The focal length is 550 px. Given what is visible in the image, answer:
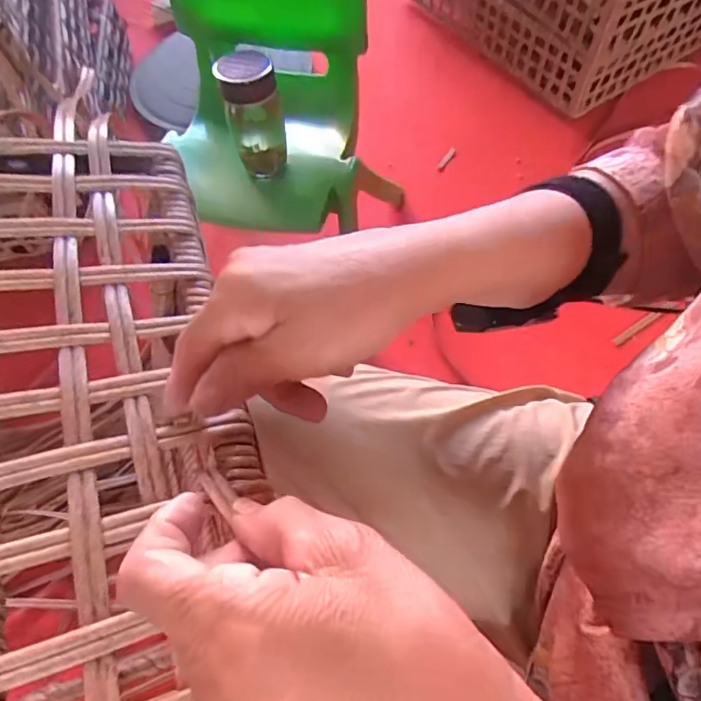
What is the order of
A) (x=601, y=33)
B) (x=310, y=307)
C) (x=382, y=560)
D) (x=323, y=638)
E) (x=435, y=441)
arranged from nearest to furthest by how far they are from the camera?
(x=323, y=638), (x=382, y=560), (x=310, y=307), (x=435, y=441), (x=601, y=33)

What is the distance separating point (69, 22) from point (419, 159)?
92.1 centimetres

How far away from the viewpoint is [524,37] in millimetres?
1454

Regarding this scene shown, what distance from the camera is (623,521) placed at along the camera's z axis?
229 millimetres

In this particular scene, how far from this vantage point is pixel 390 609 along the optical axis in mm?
166

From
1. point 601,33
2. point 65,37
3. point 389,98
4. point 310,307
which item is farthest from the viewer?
point 389,98

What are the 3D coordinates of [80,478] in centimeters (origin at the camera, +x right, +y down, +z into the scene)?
(-12.1, 5.7, 24.5)

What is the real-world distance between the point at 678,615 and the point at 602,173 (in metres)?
0.216

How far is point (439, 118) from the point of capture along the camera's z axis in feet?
5.208

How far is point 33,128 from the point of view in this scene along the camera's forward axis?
2.896 feet

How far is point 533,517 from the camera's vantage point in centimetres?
36.7

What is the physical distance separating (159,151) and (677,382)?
334 mm

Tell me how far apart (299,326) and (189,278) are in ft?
0.408

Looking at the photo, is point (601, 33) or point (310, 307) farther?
point (601, 33)

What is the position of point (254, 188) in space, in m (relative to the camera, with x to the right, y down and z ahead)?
(-0.146, -0.249, 0.844)

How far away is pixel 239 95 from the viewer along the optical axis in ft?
2.451

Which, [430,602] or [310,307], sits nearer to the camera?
[430,602]

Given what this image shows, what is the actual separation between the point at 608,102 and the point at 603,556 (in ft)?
4.836

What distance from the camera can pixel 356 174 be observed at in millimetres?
878

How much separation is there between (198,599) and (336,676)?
0.046 metres

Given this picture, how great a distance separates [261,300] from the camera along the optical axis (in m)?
0.230

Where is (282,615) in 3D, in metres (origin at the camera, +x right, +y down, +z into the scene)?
(-0.020, 0.077, 0.158)

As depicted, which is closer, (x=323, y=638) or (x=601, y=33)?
(x=323, y=638)
